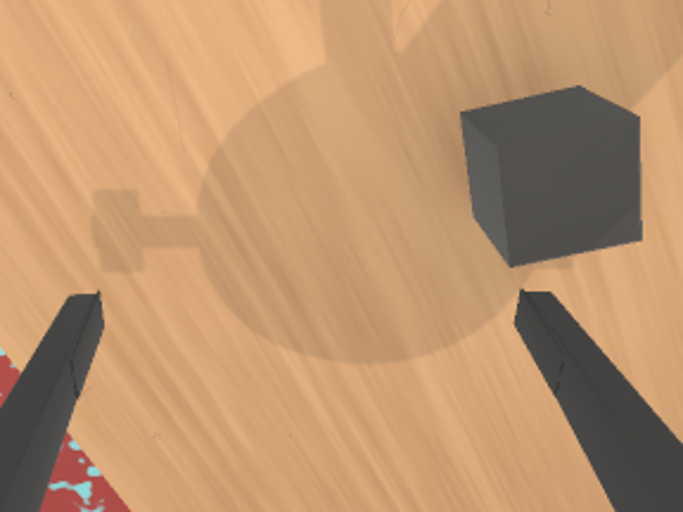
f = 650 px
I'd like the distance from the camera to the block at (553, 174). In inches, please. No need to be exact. 6
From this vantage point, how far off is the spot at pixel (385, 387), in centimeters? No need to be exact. 20
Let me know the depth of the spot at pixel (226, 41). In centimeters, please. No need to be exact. 15
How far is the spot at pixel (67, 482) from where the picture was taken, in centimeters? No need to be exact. 21
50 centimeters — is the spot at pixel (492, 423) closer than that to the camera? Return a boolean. true
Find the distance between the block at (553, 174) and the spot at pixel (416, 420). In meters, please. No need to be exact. 0.10
